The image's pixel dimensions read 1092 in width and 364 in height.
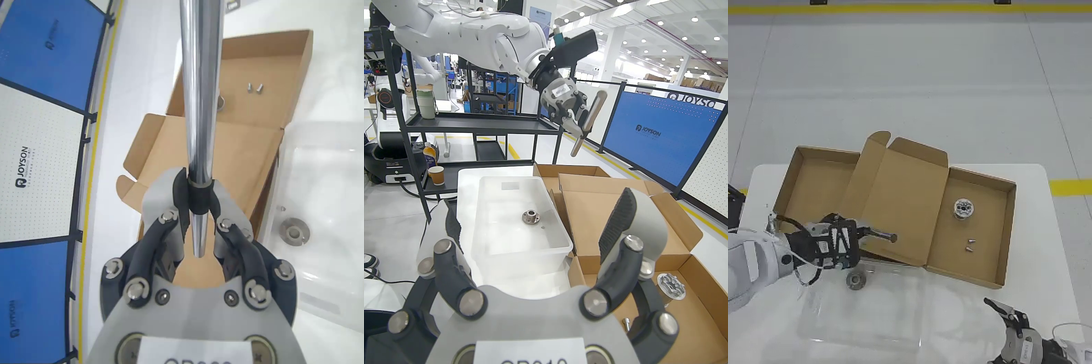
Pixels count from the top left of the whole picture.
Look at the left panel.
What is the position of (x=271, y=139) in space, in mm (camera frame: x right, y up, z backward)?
(164, 78, -295)

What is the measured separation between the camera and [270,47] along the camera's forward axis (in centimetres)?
35.3

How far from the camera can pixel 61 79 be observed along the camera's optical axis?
61.14 inches

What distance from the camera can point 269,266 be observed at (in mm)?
72

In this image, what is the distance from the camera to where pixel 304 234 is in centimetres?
31.6

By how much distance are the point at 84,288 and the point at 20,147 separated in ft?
5.14

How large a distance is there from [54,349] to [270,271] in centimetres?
280.1

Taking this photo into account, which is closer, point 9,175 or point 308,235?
point 308,235

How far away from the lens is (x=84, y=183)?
1.87 metres

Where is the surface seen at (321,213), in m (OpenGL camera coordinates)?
(0.281, -0.065, -0.314)

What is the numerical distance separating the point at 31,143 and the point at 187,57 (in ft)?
6.43

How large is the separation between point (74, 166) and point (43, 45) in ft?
3.74

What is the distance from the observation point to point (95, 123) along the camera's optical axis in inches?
72.85

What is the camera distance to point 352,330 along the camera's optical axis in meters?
0.27

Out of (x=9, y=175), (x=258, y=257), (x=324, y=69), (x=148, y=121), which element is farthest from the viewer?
(x=9, y=175)

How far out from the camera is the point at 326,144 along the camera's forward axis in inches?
12.25

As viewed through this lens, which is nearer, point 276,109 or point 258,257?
point 258,257

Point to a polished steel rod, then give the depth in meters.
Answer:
[197,103], 0.080 meters
